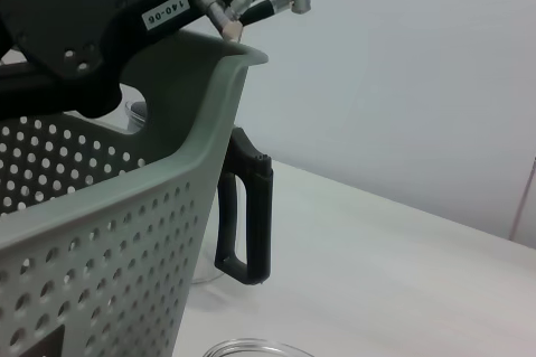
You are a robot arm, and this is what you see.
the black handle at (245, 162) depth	0.471 metres
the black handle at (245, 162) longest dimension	0.105 metres
